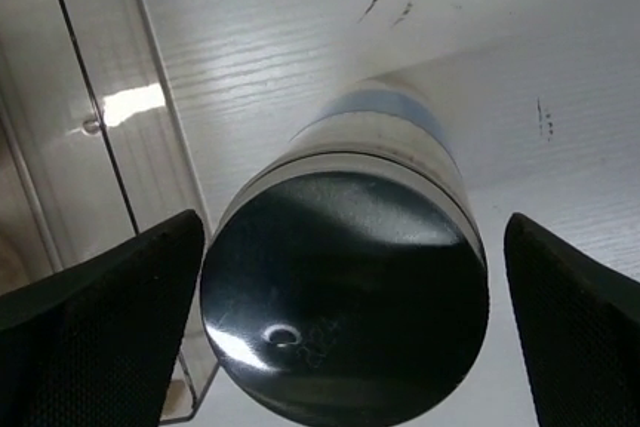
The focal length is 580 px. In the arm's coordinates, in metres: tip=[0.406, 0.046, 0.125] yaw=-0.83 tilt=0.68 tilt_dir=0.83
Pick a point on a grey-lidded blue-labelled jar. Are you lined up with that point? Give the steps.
Grey-lidded blue-labelled jar: pixel (347, 298)
Going straight down, the gripper lands at: (351, 224)
Error right in the picture ≈ 0.004 m
Error up in the picture ≈ -0.002 m
Picture right, in the arm's axes = (cos(yaw), sin(yaw)) = (cos(-0.83), sin(-0.83)) = (0.675, -0.738)
Picture up, in the arm's axes = (-sin(yaw), cos(yaw)) = (0.738, 0.675)
Move = error right * picture right + error up * picture up = 0.004 * (0.675, -0.738) + (-0.002) * (0.738, 0.675) = (0.001, -0.004) m
New position = tip + move = (0.406, 0.046) + (0.001, -0.004) = (0.407, 0.042) m
Length of the move = sqrt(0.001^2 + (-0.004)^2) = 0.004 m
Lined up (within 0.02 m)? 0.004 < 0.02, so yes
